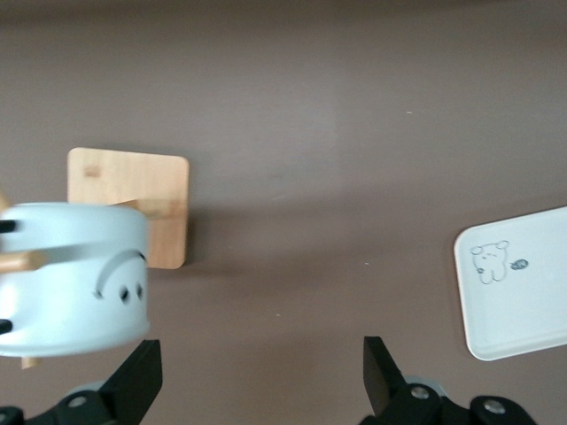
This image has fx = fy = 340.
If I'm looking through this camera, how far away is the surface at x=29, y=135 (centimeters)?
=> The camera is 47 cm from the surface at x=29, y=135.
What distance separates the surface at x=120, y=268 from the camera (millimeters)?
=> I'd say 219 mm.
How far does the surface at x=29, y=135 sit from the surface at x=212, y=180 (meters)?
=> Close to 0.25 m.
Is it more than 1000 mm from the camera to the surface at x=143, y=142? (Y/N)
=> N.
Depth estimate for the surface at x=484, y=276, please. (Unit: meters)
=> Roughly 0.52 m from the viewpoint.
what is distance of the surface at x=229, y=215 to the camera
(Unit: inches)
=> The surface at x=229, y=215 sits about 19 in away.
